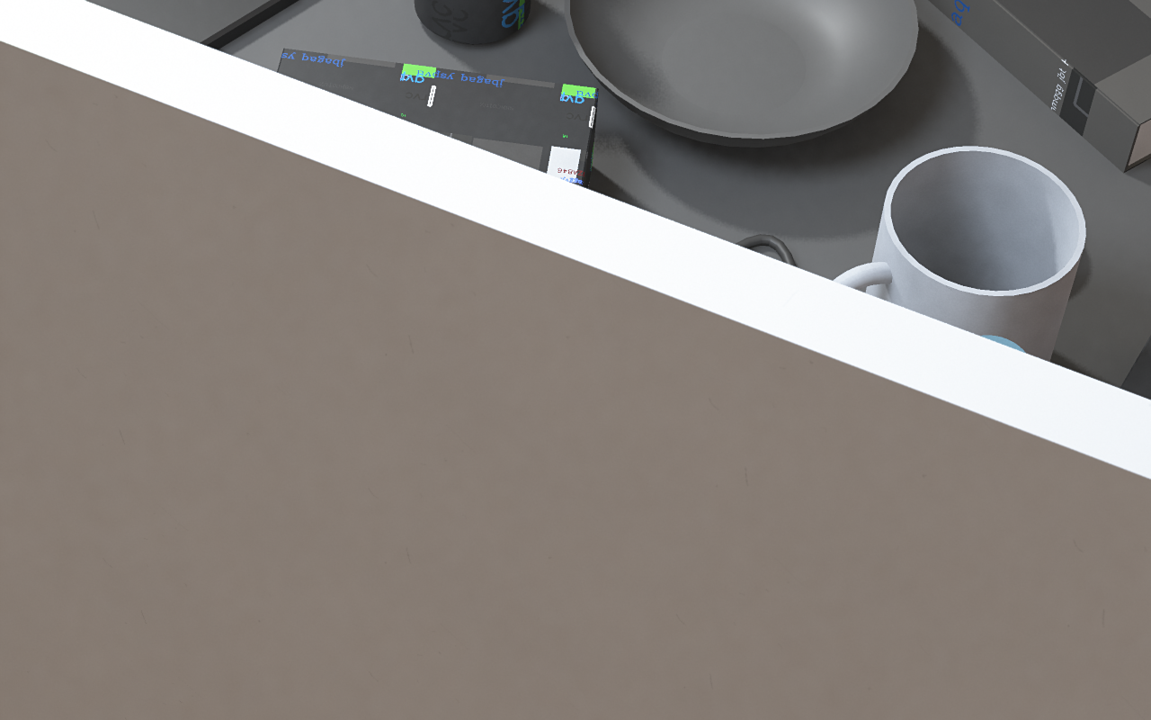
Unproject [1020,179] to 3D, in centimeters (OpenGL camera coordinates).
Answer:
(20.5, 8.3, -125.0)

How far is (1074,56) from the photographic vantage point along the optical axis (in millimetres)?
1391

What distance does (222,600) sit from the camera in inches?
29.71

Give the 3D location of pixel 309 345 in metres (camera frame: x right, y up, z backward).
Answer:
(-0.064, 0.004, -0.649)

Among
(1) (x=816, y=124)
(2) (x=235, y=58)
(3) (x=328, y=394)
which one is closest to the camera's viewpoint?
(2) (x=235, y=58)

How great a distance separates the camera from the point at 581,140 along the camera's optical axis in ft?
4.28

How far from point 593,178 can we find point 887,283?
206 millimetres

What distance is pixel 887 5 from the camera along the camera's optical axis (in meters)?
1.42

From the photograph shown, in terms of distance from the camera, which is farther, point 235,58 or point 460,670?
point 460,670

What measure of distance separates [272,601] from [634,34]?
2.396ft

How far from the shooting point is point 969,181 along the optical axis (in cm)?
126.0

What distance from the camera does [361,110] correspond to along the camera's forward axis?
60.8 cm

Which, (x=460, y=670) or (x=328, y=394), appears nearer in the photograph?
(x=328, y=394)

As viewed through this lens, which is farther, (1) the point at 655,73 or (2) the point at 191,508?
(1) the point at 655,73

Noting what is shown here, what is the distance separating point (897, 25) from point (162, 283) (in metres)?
0.81

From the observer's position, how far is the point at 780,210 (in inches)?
53.53

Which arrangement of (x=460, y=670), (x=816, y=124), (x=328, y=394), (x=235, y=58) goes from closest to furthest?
(x=235, y=58) < (x=328, y=394) < (x=460, y=670) < (x=816, y=124)

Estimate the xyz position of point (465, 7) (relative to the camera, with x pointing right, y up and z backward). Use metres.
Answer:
(-0.057, 0.181, -1.395)

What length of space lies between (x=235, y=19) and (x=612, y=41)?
0.646ft

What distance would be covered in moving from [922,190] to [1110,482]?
2.312 ft

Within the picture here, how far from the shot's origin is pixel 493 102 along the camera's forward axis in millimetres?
1319

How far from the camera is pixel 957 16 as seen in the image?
4.753 feet

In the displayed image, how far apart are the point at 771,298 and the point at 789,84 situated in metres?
0.84
